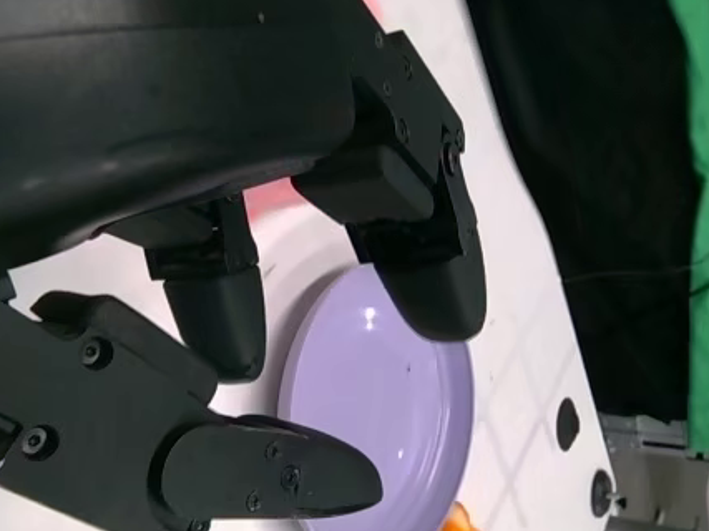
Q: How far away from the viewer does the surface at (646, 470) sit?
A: The z-distance from the camera to the surface at (646, 470) is 300.3 centimetres.
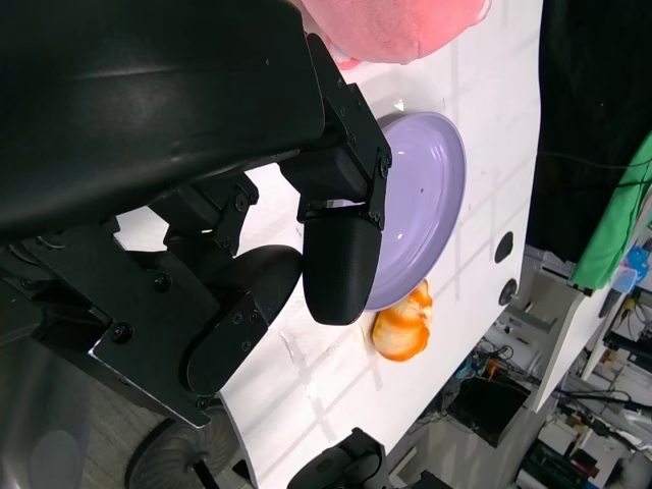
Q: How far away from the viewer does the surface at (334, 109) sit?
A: The z-distance from the camera to the surface at (334, 109) is 11.5 centimetres.
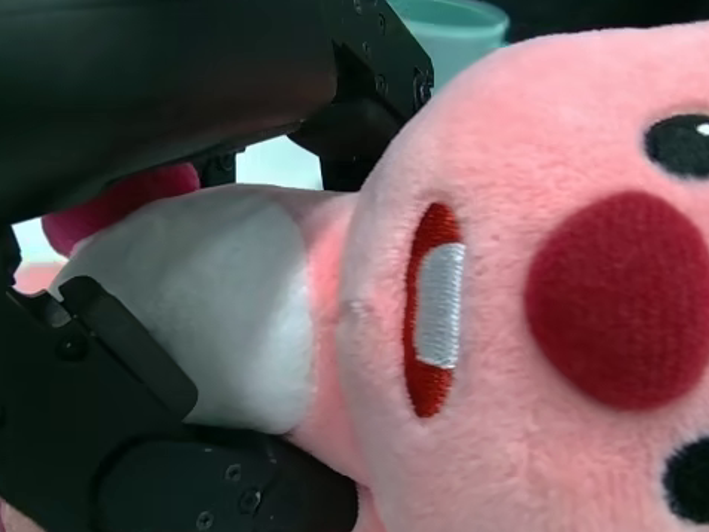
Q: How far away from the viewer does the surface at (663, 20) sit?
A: The z-distance from the camera to the surface at (663, 20) is 60.5 centimetres.
